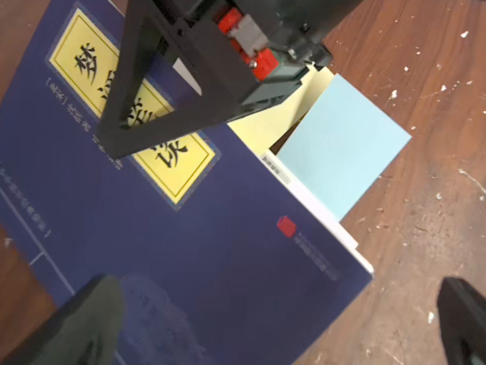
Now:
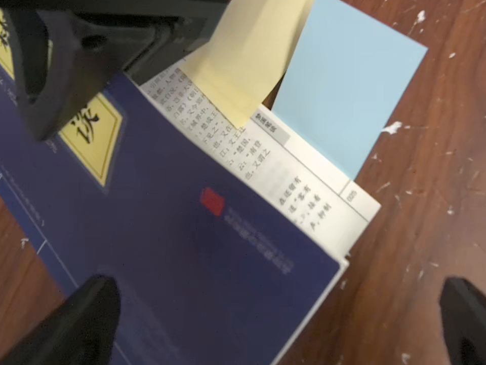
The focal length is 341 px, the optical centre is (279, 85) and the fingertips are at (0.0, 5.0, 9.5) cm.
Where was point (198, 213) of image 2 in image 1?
[269, 234]
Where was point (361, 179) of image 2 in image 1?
[347, 215]
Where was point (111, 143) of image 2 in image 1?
[197, 171]
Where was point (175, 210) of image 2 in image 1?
[247, 230]
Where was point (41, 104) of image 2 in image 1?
[142, 134]
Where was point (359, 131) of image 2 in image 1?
[352, 181]
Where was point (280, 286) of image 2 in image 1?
[323, 290]
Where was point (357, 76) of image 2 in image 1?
[354, 134]
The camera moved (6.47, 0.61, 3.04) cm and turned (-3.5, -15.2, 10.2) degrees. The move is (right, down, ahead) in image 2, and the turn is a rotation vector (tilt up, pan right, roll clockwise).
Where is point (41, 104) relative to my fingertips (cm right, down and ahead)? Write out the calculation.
Match in image 1: (142, 134)
Lens distortion: small
Without the rotation = (142, 134) rotated by (3.5, 15.2, -10.2) degrees = (247, 125)
Shift in x = 247 − 41 = 206 px
Pixels from centre = 247 − 279 = -32 px
Depth = (focal length × move right − pixels from centre × move ahead) / shift = (341 × 6.47 − (-32) × 3.04) / 206 = (2206.27 − (-97.28)) / 206 = 2303.55 / 206 = 11.2 cm
Right of the camera = (x − centre x) × depth / focal length = (41 − 279) × 11.2 / 341 = -7.8 cm
Down from the camera = (y − centre y) × depth / focal length = (104 − 85) × 11.2 / 341 = 0.6 cm
From the fingertips = (right, down, depth) − fingertips = (-7.8, 0.6, 11.2) − (0.0, 5.0, 9.5) = (-7.8, -4.4, 1.7) cm
Between the fingers? no
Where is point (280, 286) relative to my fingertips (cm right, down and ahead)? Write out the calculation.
Match in image 1: (323, 290)
Lens distortion: small
Without the rotation = (323, 290) rotated by (3.5, 15.2, -10.2) degrees = (454, 259)
Shift in x = 454 − 280 = 174 px
Pixels from centre = 454 − 279 = 175 px
Depth = (focal length × move right − pixels from centre × move ahead) / shift = (341 × 6.47 − 175 × 3.04) / 174 = (2206.27 − 532) / 174 = 1674.27 / 174 = 9.6 cm
Right of the camera ≈ 0.0 cm
Down from the camera ≈ 5.3 cm
From the fingertips = (right, down, depth) − fingertips = (0.0, 5.3, 9.6) − (0.0, 5.0, 9.5) = (0.0, 0.3, 0.1) cm
Between the fingers? yes
